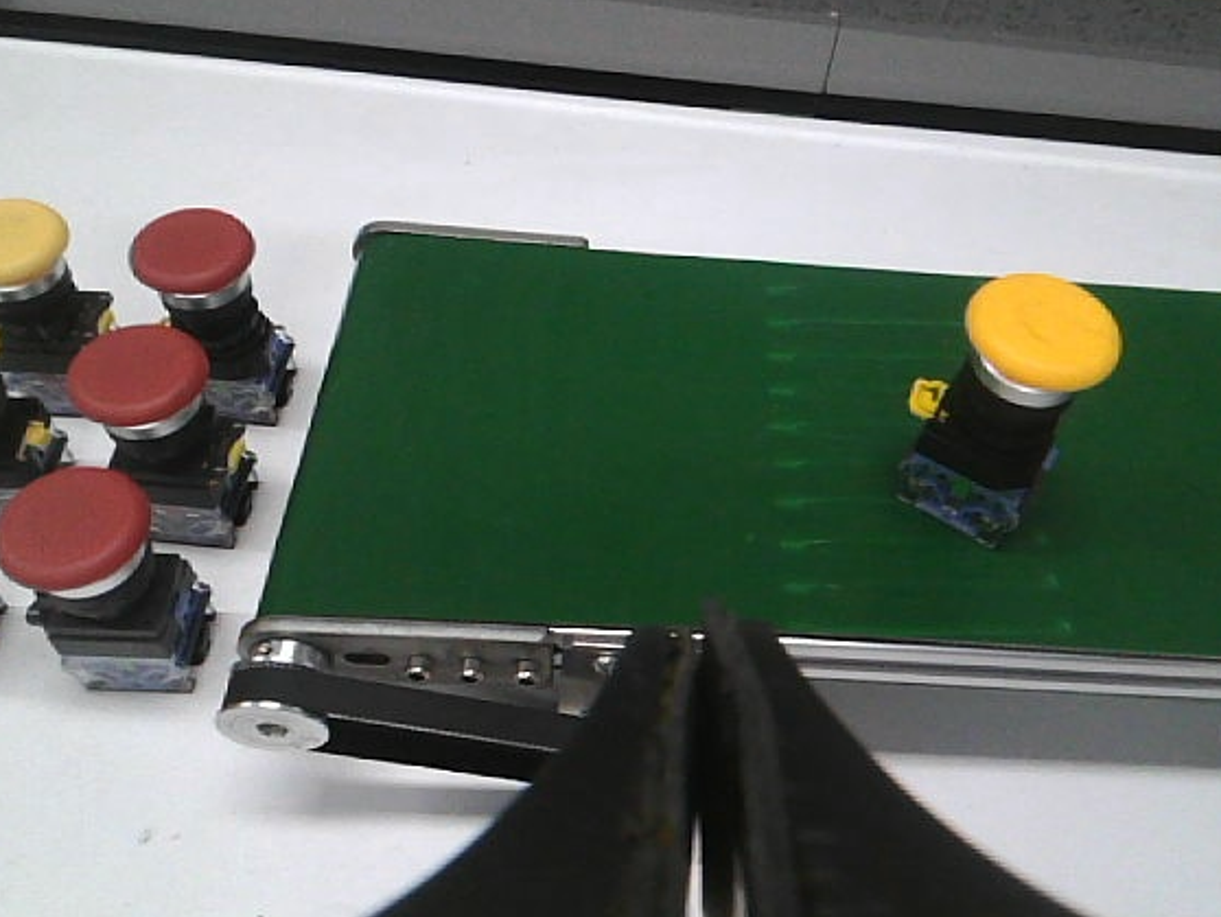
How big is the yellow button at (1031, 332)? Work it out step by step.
Physical size ~ 3.7 cm
Edge pixels: (968, 332), (1119, 332)
Size in the image = 1119 - 968 = 151 px
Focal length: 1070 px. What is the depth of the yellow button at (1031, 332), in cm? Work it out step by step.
Distance = focal length * physical size / size in the image = 1070 * 3.7 / 151 = 26.2 cm
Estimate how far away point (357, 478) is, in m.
0.310
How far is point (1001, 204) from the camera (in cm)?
52.3
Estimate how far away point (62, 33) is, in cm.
53.2
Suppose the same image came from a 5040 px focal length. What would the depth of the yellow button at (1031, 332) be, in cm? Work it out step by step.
Distance = focal length * physical size / size in the image = 5040 * 3.7 / 151 = 123.5 cm
